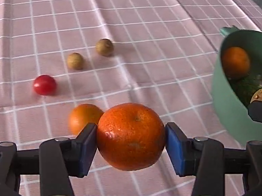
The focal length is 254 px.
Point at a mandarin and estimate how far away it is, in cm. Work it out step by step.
Position in the image: (130, 135)
Opposite edges: (97, 137), (165, 137)
Size in the image = 165 − 97 = 68 px
Real size ≈ 3.7 cm
Depth = focal length × real size ÷ size in the image = 254 × 3.7 ÷ 68 = 13.8 cm
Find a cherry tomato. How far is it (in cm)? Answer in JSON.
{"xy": [45, 85], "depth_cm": 30.2}
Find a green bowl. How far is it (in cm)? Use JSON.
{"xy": [224, 103], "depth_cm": 29.2}
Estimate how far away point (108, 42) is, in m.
0.369
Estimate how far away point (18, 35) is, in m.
0.379
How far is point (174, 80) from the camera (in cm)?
37.7
